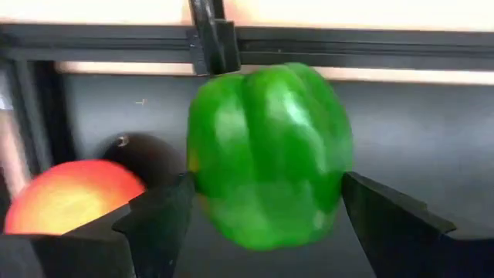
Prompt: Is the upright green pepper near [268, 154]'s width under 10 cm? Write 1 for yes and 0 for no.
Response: 1

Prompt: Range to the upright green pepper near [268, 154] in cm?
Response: 10 cm

